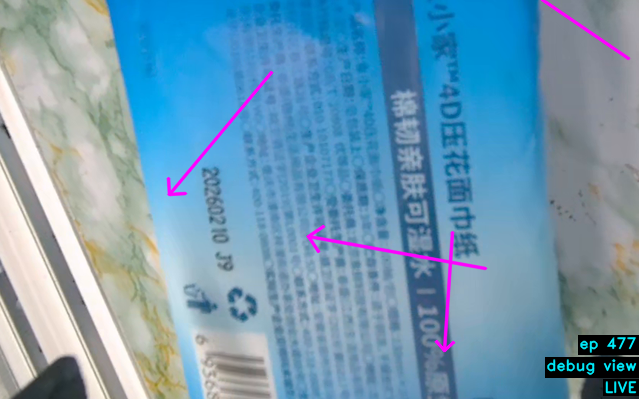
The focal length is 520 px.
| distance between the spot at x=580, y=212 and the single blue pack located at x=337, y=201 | 9.2 cm |
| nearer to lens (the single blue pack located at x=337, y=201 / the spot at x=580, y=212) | the single blue pack located at x=337, y=201 |
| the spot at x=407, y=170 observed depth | 11.1 cm |
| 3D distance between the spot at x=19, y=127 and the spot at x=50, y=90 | 2.0 cm |
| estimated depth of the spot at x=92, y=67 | 18.0 cm |
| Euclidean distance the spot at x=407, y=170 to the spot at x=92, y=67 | 12.8 cm |
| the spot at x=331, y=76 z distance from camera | 10.5 cm |
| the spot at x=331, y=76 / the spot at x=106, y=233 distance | 13.2 cm |
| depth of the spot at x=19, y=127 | 19.4 cm |
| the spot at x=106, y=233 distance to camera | 20.1 cm |
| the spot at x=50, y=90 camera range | 18.6 cm |
